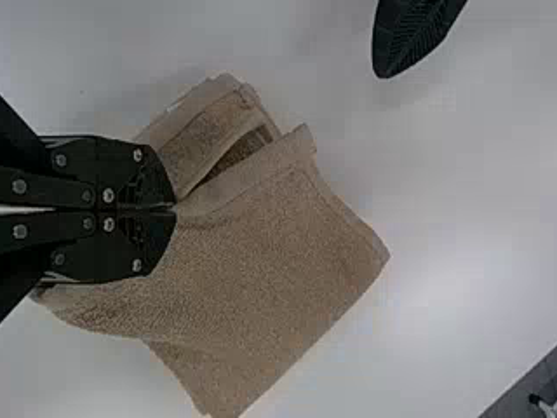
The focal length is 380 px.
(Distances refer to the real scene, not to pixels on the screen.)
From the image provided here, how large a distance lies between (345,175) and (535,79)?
0.876ft

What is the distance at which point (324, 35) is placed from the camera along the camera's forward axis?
12.88 inches

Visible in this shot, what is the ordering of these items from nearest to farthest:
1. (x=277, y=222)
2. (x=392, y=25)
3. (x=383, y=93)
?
1. (x=392, y=25)
2. (x=277, y=222)
3. (x=383, y=93)

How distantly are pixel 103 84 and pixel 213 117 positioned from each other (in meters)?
0.081

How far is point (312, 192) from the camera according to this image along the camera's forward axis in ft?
0.988

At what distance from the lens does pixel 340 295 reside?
0.321 meters

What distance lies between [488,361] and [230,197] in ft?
1.152

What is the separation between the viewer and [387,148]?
0.355 metres

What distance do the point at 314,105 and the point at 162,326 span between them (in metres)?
0.213

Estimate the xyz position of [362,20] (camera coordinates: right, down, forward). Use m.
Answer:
(0.077, -0.172, 0.338)

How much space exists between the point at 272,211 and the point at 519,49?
0.341m

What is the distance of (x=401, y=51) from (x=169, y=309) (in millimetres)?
248

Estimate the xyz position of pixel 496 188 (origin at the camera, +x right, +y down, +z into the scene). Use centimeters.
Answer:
(24.1, -2.2, 40.1)

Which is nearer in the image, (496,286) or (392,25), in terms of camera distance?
(392,25)

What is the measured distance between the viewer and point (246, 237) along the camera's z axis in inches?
11.37

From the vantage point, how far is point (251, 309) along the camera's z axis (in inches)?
11.73

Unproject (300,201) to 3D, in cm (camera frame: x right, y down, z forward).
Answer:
(1.8, -0.6, 29.9)

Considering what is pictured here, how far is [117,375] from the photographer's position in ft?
0.951

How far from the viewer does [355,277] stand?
32.2cm

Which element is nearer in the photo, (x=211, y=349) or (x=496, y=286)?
(x=211, y=349)

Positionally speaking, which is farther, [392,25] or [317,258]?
[317,258]

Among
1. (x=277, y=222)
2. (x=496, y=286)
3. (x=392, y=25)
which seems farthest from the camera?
(x=496, y=286)

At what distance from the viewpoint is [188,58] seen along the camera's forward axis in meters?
0.291
